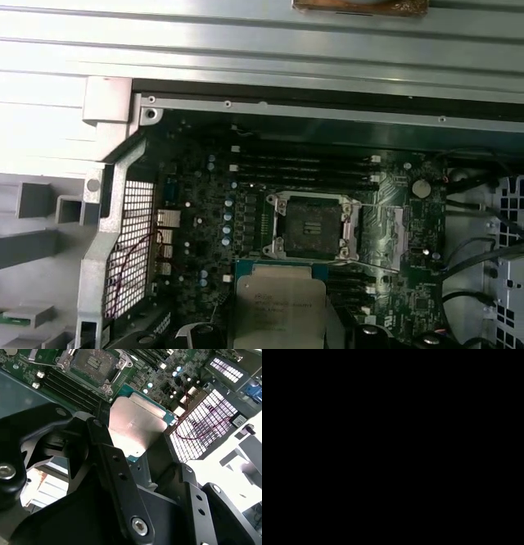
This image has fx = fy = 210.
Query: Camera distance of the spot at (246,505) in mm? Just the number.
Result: 567
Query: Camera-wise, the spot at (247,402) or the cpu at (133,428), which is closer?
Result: cpu at (133,428)
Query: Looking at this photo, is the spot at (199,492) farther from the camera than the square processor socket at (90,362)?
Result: no
